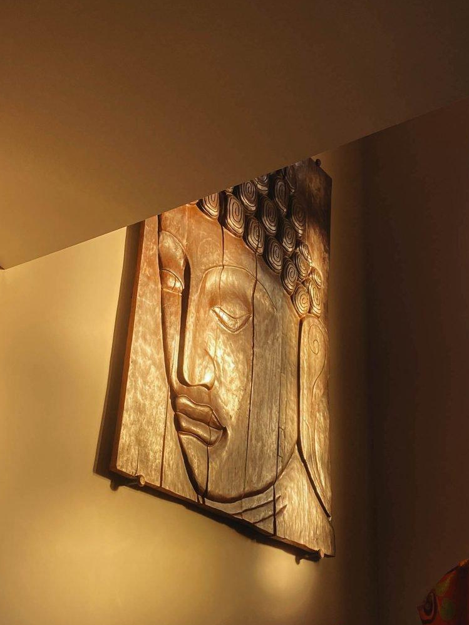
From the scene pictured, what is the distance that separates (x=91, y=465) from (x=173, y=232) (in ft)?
3.53

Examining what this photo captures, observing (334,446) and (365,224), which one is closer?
(334,446)

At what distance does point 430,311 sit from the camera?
513cm

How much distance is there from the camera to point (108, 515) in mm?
3149

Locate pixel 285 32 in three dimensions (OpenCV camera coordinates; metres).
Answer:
(0.11, -0.60, 1.87)

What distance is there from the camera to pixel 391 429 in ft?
16.6

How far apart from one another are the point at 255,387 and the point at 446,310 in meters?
1.57

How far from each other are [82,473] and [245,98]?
1.59 metres

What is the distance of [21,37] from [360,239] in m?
3.90

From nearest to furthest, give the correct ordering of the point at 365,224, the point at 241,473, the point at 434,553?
the point at 241,473, the point at 434,553, the point at 365,224

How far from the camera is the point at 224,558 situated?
3.67 meters

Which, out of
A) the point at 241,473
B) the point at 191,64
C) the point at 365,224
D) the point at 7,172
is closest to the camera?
the point at 191,64

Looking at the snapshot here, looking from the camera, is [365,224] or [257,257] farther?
[365,224]

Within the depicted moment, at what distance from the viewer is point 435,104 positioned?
6.73ft

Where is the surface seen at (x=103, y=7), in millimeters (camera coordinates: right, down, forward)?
(-268, -624, 1810)

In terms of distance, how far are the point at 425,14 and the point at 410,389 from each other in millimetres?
3464

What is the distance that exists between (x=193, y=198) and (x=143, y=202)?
140 mm

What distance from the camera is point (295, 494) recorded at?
4183 mm

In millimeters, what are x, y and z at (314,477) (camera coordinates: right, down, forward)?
(396, 815, 4362)

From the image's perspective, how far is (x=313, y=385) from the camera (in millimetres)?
4541

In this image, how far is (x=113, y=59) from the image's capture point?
194 cm

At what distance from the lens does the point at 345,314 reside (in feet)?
16.9
